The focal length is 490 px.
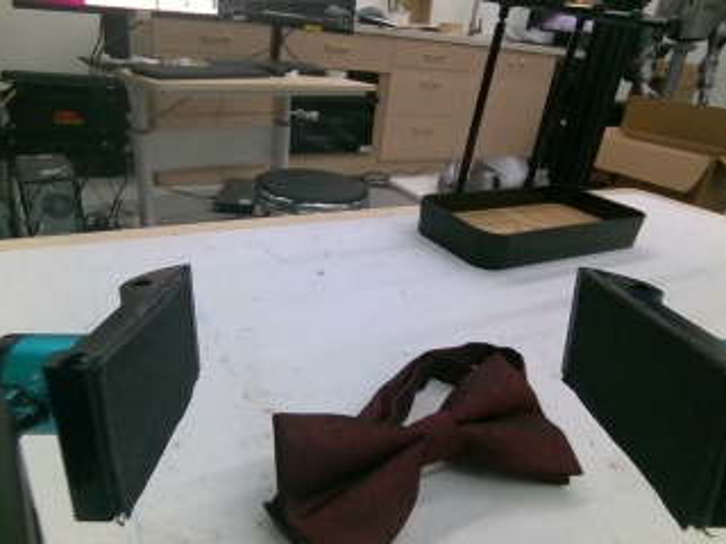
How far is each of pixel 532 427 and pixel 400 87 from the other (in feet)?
9.56

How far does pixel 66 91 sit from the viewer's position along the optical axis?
2215 mm

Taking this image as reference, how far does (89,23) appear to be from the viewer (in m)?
2.43

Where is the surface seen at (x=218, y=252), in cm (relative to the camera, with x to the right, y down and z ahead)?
(-10.7, -1.4, 35.7)

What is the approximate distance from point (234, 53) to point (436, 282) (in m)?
2.34

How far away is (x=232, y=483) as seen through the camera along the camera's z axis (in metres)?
0.18

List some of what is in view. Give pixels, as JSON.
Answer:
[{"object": "bow tie", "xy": [425, 443]}]

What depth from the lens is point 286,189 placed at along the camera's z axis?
1.26m

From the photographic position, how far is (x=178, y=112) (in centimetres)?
234.4

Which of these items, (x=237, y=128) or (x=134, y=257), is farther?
(x=237, y=128)

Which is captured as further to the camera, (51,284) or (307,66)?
(307,66)

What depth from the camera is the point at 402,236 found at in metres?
0.43

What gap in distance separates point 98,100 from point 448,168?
6.090ft

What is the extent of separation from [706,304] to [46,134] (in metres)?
2.65

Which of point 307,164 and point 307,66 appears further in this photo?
point 307,164

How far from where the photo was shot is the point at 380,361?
26.1 cm

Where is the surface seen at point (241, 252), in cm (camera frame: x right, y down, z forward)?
(-9.1, -1.4, 36.2)

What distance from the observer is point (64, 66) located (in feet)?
7.98
